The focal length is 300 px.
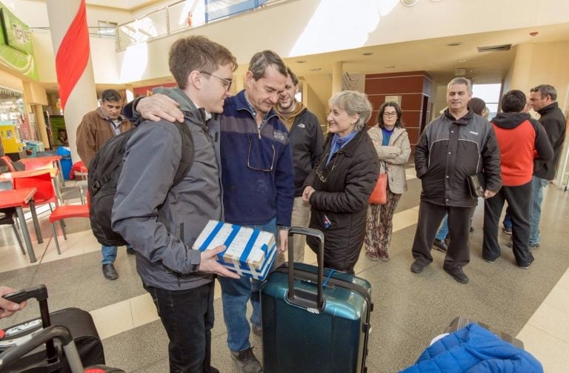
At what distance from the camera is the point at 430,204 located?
2580 mm

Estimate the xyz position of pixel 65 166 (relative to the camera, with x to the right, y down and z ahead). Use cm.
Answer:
(-500, -47, 683)

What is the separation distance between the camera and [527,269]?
8.83 feet

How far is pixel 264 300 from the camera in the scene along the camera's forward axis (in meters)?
1.32

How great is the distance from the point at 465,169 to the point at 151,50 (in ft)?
35.6

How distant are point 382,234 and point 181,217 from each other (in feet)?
7.71

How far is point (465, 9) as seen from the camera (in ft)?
16.1

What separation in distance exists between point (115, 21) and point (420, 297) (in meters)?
16.6

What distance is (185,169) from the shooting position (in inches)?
38.3

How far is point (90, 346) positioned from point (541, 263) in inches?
140

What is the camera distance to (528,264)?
2723 mm

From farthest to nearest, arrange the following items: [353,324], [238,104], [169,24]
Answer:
[169,24] > [238,104] > [353,324]

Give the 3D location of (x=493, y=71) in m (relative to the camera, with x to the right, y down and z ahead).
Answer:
(6.87, -3.80, 9.85)

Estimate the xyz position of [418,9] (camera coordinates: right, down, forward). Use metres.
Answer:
(2.37, -3.11, 5.27)

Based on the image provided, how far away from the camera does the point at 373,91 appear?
1029 centimetres

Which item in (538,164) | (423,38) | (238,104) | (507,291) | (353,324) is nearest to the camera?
(353,324)

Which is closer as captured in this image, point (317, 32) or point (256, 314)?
point (256, 314)

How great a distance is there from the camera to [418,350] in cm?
176

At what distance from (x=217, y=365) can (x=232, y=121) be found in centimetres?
133

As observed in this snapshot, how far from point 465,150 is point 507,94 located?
84 centimetres

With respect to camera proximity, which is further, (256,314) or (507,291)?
(507,291)

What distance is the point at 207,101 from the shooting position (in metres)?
1.08

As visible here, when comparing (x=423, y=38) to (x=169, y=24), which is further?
(x=169, y=24)
